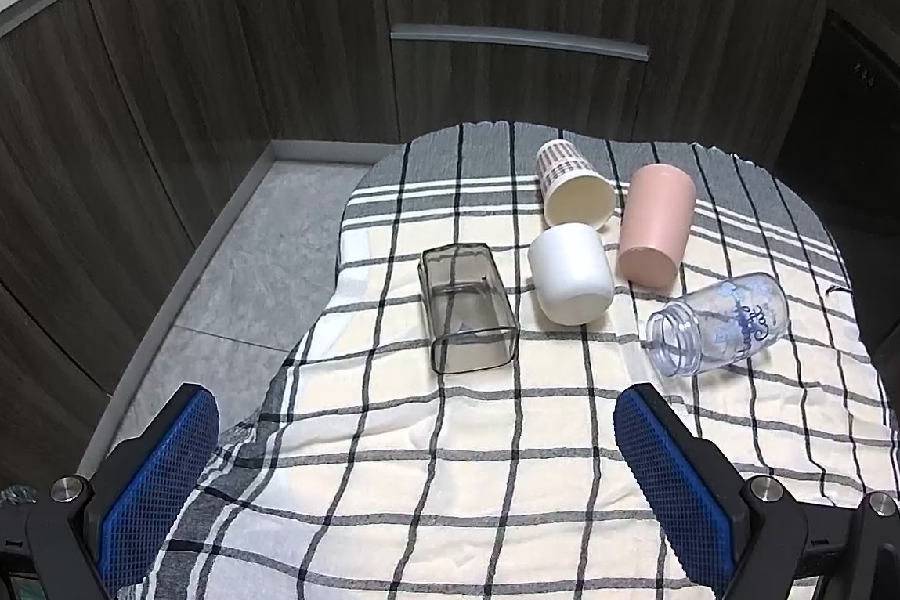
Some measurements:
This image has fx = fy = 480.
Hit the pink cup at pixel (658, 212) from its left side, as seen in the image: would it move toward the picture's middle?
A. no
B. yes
A
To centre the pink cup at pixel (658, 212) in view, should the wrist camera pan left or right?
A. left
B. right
B
